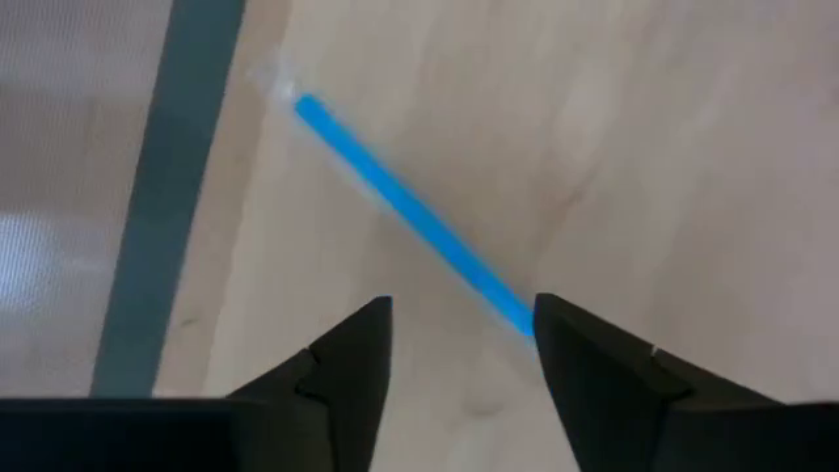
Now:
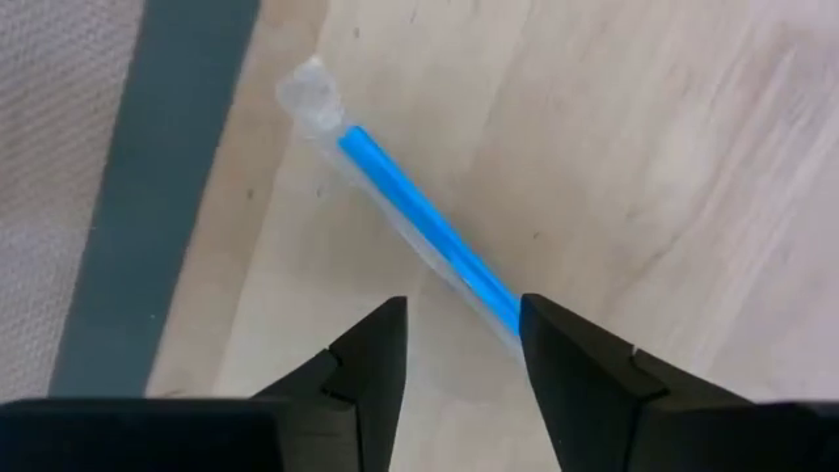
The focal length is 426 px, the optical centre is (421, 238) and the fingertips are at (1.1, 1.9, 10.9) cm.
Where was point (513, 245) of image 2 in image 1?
[446, 189]
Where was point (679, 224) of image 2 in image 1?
[592, 166]
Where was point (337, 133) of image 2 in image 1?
[293, 99]
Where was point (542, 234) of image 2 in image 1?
[469, 180]
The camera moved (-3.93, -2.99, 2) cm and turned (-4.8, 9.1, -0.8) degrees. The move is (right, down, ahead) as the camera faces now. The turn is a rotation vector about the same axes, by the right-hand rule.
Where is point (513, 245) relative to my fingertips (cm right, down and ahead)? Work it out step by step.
Same point in image 1: (446, 189)
Lens distortion: small
Corrected for the turn = (446, 189) rotated by (4.8, -9.1, 0.8) degrees = (379, 152)
Parallax in x = 379 - 513 = -134 px
Pixels from centre = 379 - 421 = -42 px
Depth = (focal length * move right - pixels from centre * move ahead) / parallax = (426 * (-3.93) - (-42) * 2) / (-134) = (-1674.18 - (-84)) / (-134) = -1590.18 / (-134) = 11.9 cm
Right of the camera = (x - centre x) * depth / focal length = (513 - 421) * 11.9 / 426 = 2.6 cm
Down from the camera = (y - centre y) * depth / focal length = (245 - 238) * 11.9 / 426 = 0.2 cm
Offset = (right, down, depth) - fingertips = (2.6, 0.2, 11.9) - (1.1, 1.9, 10.9) = (1.5, -1.7, 1.0) cm
Between the fingers? no
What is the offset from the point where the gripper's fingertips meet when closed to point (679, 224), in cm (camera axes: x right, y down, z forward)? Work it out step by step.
Same point in image 1: (592, 166)
Lens distortion: small
Corrected for the turn = (592, 166) rotated by (4.8, -9.1, 0.8) degrees = (521, 135)
Parallax in x = 521 - 679 = -158 px
Pixels from centre = 521 - 421 = 100 px
Depth = (focal length * move right - pixels from centre * move ahead) / parallax = (426 * (-3.93) - 100 * 2) / (-158) = (-1674.18 - 200) / (-158) = -1874.18 / (-158) = 11.9 cm
Right of the camera = (x - centre x) * depth / focal length = (679 - 421) * 11.9 / 426 = 7.2 cm
Down from the camera = (y - centre y) * depth / focal length = (224 - 238) * 11.9 / 426 = -0.4 cm
Offset = (right, down, depth) - fingertips = (7.2, -0.4, 11.9) - (1.1, 1.9, 10.9) = (6.1, -2.3, 1.0) cm
Between the fingers? no
